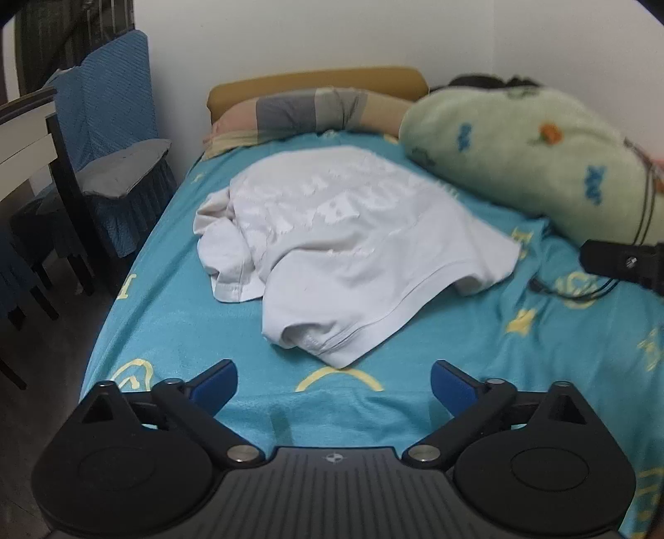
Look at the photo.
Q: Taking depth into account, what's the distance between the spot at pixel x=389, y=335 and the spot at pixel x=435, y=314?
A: 2.2 inches.
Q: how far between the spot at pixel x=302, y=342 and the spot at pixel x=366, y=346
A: 2.1 inches.
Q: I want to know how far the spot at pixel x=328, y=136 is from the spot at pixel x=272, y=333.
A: 27.5 inches.
